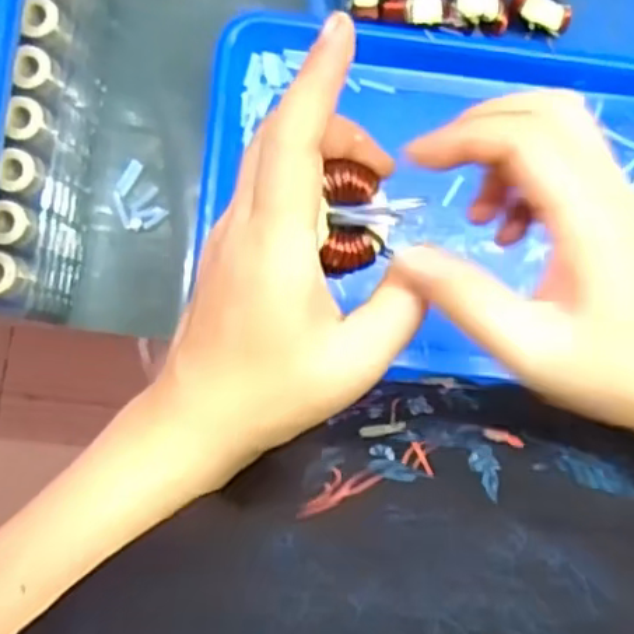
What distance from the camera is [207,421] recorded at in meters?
0.289

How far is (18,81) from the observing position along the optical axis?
52.3 cm

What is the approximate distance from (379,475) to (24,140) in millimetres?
377

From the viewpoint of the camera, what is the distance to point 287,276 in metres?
0.275

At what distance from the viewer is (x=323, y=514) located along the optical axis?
0.227 metres

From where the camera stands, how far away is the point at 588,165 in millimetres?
258

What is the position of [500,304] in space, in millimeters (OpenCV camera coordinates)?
(64, -4, 265)

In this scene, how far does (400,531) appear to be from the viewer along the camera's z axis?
219mm

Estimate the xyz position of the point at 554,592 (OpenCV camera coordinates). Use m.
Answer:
(0.060, 0.070, 0.191)

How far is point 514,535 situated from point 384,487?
0.046 meters

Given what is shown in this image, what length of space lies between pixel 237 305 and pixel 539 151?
11.6 centimetres

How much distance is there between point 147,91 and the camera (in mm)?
591

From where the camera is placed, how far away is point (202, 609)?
0.198 m

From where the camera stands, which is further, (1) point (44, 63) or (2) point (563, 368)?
(1) point (44, 63)

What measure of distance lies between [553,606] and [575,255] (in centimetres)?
11.8

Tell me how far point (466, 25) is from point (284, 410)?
35.3 cm

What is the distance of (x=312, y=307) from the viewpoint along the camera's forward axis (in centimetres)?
28.2

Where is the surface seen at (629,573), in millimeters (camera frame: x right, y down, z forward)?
(83, 68, 198)

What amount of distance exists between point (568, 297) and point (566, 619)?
112 millimetres
